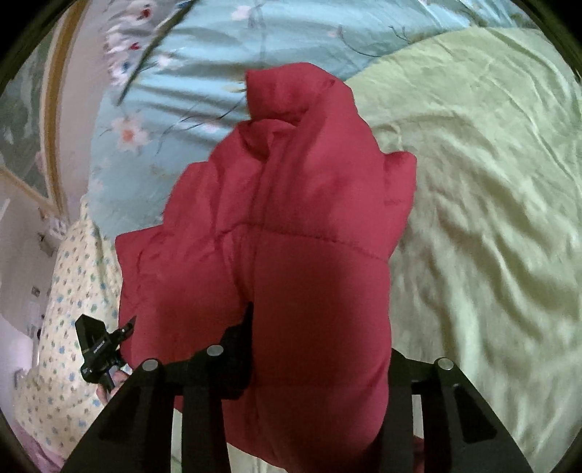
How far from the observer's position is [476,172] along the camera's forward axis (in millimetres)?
114

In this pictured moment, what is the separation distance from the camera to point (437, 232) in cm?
13.3

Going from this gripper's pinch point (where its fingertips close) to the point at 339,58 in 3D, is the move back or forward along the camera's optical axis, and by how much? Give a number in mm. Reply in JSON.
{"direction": "forward", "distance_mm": 82}

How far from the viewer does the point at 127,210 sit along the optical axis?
1.564 ft

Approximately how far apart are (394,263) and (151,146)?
1.417ft

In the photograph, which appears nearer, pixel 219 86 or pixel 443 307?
pixel 443 307

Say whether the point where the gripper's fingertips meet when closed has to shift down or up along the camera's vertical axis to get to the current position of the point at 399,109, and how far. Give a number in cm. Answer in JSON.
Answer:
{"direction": "up", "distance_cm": 17.8}

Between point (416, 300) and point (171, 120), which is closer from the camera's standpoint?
point (416, 300)

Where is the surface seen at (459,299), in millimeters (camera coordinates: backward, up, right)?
(-109, -31, 101)

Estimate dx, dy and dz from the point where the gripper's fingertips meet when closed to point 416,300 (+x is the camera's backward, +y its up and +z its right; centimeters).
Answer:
(-0.2, 0.2, 8.0)

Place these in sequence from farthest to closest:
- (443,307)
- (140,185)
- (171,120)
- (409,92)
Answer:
(140,185), (171,120), (409,92), (443,307)

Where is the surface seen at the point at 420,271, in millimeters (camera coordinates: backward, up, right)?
(-135, -15, 85)

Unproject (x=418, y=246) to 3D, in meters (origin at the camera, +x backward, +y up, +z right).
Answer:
(-0.141, 0.001, 0.087)

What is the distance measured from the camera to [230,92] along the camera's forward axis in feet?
0.852

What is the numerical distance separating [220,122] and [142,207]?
32.8 centimetres

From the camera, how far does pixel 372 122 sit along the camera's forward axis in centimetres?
20.1

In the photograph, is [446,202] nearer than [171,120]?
Yes

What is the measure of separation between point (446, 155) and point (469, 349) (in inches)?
5.55

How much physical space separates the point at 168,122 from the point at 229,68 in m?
0.141

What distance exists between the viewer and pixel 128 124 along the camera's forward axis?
276 mm

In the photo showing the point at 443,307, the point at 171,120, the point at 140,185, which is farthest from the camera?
the point at 140,185

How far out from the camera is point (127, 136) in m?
0.297

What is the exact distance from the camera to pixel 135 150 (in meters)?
0.324

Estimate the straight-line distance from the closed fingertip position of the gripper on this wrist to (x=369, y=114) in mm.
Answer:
216

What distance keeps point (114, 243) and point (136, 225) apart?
0.750 feet

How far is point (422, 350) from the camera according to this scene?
115 mm
